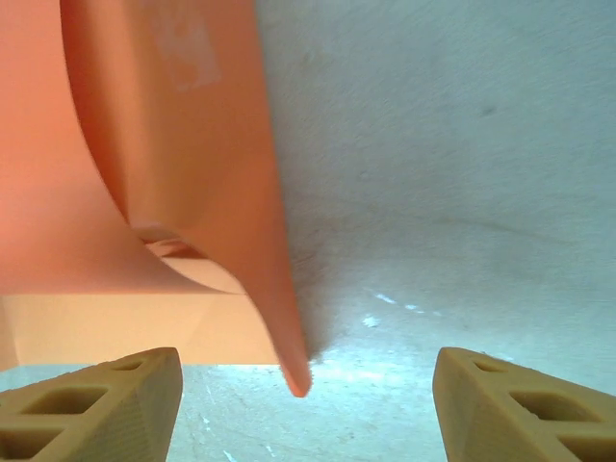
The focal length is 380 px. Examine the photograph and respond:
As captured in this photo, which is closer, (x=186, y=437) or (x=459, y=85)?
(x=459, y=85)

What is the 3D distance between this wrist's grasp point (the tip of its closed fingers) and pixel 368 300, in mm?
46

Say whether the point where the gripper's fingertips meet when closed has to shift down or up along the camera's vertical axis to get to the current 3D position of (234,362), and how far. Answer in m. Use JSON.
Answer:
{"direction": "down", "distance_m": 0.020}

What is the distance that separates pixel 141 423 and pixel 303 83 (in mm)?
108

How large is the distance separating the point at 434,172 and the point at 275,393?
10.2cm

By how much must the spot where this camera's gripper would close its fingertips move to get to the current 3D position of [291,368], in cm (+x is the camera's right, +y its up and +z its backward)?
(-0.5, -1.0, -2.4)

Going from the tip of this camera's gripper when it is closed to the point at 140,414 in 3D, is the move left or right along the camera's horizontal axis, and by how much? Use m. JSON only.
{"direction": "left", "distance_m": 0.033}

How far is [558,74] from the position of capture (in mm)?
108

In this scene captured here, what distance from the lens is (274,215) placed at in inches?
4.99

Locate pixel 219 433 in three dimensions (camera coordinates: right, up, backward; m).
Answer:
(-0.036, -0.087, -0.159)

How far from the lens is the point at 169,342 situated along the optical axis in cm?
15.9

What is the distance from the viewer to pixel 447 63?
11.6 centimetres

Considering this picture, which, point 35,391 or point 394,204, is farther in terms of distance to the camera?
point 394,204

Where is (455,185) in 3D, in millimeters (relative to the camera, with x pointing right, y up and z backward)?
(48, 14, -120)

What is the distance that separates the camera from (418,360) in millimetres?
131

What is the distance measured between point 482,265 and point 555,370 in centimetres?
4.0

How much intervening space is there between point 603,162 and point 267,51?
0.11m

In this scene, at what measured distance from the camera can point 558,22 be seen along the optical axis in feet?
0.35

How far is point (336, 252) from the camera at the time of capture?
134 millimetres

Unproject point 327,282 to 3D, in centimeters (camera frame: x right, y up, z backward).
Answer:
(0.8, -1.9, -13.7)

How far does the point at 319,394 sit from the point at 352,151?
0.299 ft

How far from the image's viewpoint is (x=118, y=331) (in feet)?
0.55

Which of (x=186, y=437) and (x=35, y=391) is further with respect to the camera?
(x=186, y=437)

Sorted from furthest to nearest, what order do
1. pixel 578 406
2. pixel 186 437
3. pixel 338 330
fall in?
pixel 186 437, pixel 338 330, pixel 578 406

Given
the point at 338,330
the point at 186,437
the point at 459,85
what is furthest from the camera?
the point at 186,437

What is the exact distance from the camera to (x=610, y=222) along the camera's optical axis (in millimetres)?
110

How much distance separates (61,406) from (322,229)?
0.290 ft
